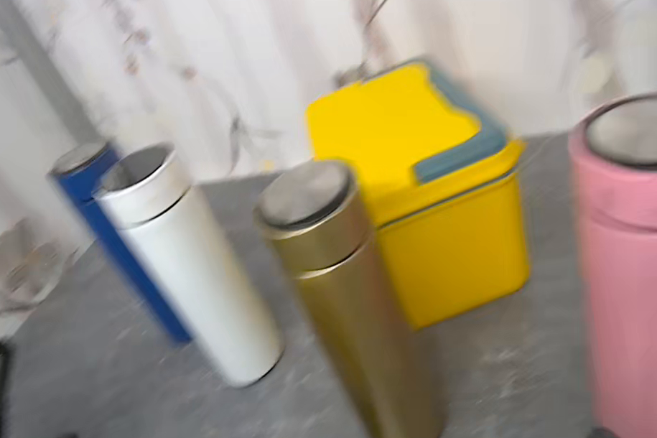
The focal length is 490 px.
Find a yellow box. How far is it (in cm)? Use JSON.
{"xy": [432, 155], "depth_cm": 37.8}
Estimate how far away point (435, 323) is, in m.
0.445
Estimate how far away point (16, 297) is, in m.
0.736
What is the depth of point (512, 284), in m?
0.436
